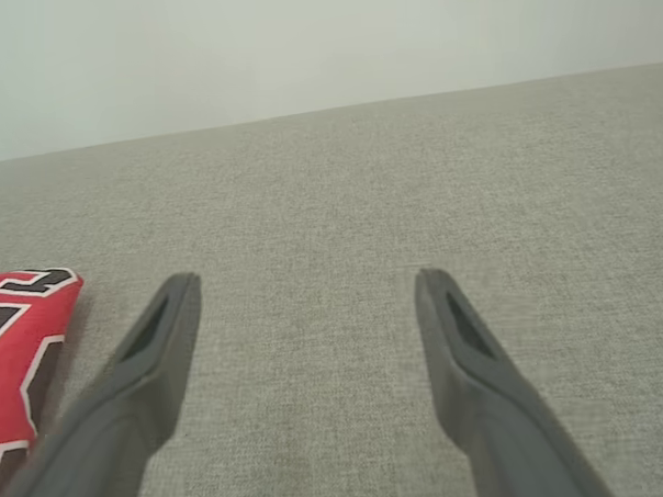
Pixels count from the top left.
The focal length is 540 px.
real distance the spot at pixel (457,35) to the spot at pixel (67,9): 42 centimeters
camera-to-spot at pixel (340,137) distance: 38 centimeters
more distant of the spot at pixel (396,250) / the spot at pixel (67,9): the spot at pixel (67,9)
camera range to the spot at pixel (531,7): 57 centimeters
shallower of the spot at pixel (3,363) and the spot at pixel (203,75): the spot at pixel (3,363)
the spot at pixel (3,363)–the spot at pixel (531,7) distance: 58 centimeters
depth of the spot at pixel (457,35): 59 centimeters
